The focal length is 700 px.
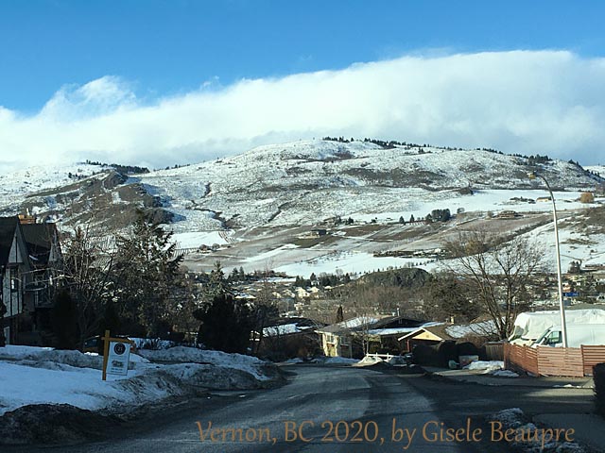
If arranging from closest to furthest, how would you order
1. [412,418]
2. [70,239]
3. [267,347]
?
[412,418], [70,239], [267,347]

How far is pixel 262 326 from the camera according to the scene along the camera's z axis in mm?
61594

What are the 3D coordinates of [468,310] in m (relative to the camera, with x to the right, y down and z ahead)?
(14.66, 7.39, 61.97)

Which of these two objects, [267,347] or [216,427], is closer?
[216,427]

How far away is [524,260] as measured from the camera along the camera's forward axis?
52.8 metres

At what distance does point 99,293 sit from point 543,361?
19.4 m

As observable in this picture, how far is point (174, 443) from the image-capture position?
11359mm

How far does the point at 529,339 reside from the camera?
36.5 metres

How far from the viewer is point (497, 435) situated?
1221 centimetres

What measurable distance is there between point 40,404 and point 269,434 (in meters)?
4.15

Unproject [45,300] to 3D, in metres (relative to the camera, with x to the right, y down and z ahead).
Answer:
(-16.70, 4.83, 45.62)

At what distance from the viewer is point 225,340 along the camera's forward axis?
40562 mm

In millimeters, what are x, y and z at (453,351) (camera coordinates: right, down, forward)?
(9979, 8290, 46406)

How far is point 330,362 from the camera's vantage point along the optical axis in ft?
203

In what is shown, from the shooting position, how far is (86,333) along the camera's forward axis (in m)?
30.5

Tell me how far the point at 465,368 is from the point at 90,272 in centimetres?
2199

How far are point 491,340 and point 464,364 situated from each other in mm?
12339

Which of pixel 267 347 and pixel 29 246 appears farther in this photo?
pixel 267 347

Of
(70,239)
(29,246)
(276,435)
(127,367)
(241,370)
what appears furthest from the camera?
(29,246)

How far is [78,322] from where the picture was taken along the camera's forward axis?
30.5 meters

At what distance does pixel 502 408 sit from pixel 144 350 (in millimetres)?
25068

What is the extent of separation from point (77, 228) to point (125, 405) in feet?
59.4

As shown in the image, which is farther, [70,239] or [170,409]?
[70,239]
